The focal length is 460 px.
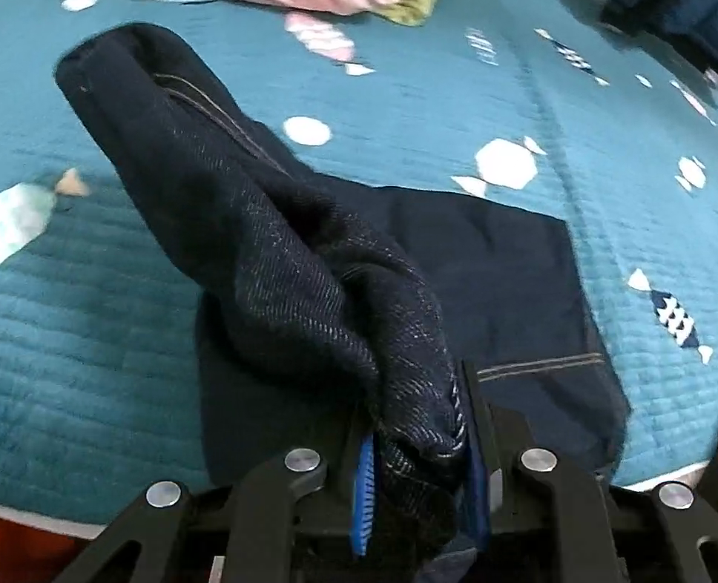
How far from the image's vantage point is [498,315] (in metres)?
0.372

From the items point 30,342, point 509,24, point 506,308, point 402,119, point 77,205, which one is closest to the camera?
point 30,342

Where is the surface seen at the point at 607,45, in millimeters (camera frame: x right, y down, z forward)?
(563, -569, 828)

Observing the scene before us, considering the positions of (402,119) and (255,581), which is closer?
(255,581)

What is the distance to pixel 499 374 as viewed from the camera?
0.348 meters

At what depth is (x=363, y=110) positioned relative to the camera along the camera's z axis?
0.457m

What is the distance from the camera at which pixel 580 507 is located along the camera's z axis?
6.1cm

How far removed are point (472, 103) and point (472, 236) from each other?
9.04 inches

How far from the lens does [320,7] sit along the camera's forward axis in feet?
1.604

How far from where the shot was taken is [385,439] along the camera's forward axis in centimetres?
9.3

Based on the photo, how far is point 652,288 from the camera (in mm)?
474

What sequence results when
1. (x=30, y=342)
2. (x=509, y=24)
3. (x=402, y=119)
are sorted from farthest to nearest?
(x=509, y=24), (x=402, y=119), (x=30, y=342)

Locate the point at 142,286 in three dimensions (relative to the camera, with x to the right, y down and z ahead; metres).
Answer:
(-0.156, -0.001, 0.301)

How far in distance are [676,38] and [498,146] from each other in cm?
85.8

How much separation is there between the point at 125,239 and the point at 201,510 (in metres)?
0.289

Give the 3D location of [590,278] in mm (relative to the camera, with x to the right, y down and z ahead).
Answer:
(245, -11, 442)

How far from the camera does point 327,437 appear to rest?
91 mm

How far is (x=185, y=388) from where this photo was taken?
0.282m

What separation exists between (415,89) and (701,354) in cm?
49.1

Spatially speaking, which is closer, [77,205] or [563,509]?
[563,509]

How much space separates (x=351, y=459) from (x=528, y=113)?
23.45 inches

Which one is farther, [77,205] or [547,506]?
[77,205]

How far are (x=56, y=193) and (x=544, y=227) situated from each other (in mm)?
451
